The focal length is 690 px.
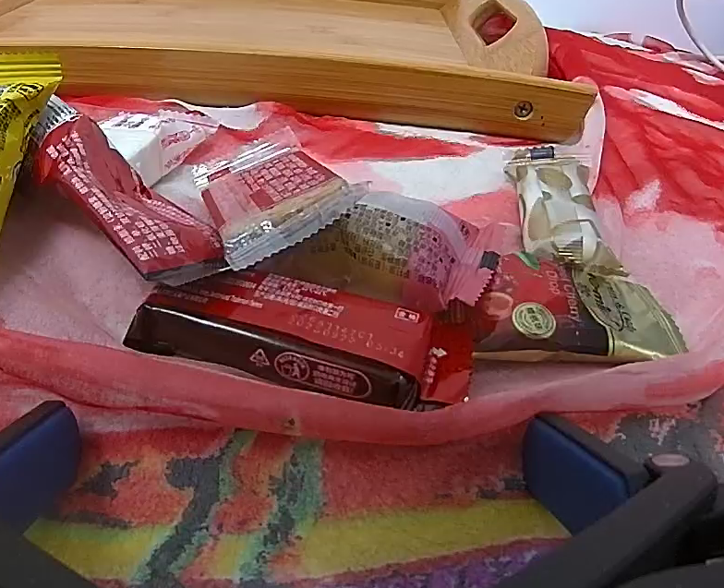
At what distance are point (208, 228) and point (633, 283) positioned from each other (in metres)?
0.122

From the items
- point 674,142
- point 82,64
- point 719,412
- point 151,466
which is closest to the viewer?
point 151,466

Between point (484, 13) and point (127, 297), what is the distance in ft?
1.067

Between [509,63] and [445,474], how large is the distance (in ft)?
0.733

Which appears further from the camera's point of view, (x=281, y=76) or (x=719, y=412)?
(x=281, y=76)

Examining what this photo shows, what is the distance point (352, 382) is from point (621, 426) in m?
0.069

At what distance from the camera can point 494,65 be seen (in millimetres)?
323

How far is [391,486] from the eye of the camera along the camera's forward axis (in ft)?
0.482

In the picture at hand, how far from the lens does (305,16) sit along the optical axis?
0.408m

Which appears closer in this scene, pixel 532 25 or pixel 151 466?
pixel 151 466

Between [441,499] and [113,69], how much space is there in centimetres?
22.2

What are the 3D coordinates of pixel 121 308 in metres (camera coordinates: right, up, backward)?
(-0.064, -0.004, -0.175)

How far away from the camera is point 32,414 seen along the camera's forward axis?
0.117 metres

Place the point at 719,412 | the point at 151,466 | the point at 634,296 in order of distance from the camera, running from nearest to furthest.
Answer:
the point at 151,466, the point at 719,412, the point at 634,296

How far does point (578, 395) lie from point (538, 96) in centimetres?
15.6

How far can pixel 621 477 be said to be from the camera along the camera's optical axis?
0.100 metres

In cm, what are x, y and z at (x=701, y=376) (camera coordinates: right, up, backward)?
(9.2, -2.3, -17.0)

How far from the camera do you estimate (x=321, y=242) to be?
0.179 metres

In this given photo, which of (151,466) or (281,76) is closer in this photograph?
(151,466)

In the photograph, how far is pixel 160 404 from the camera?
0.154 meters

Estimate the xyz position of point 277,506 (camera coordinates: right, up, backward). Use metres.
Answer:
(-0.017, -0.045, -0.141)

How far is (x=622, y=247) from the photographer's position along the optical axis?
0.219 m

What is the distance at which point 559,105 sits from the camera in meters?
0.276
